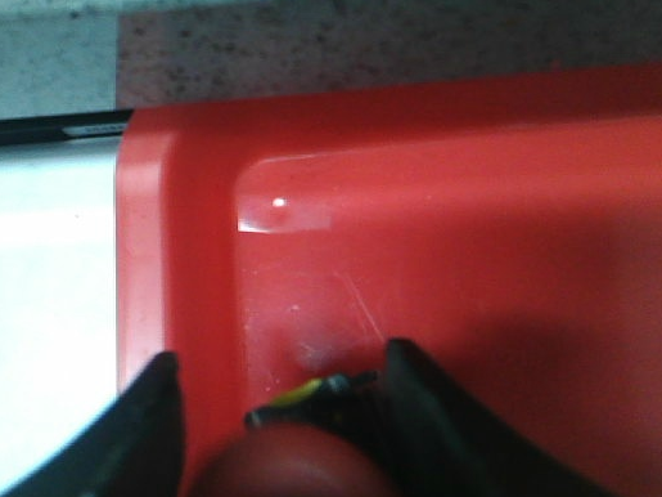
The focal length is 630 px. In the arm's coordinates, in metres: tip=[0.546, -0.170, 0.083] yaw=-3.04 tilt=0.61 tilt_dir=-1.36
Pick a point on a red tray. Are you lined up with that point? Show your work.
Red tray: at (499, 223)
Going straight down, the gripper lands at: (292, 396)
Error right in the image: about 0.054 m
Error up in the image: about 0.043 m
Image right, in the arm's axes = (cos(yaw), sin(yaw)) = (cos(-3.04), sin(-3.04)) = (-0.995, -0.101)
Image up, in the arm's axes = (-sin(yaw), cos(yaw)) = (0.101, -0.995)
Move = error right * image right + error up * image up = 0.054 * (-0.995, -0.101) + 0.043 * (0.101, -0.995) = (-0.049, -0.048) m
New position = tip + move = (0.546, -0.170) + (-0.049, -0.048) = (0.497, -0.218) m
Distance to move = sqrt((-0.049)^2 + (-0.048)^2) = 0.069 m
Lined up (within 0.02 m)? 0.069 >= 0.02, so no
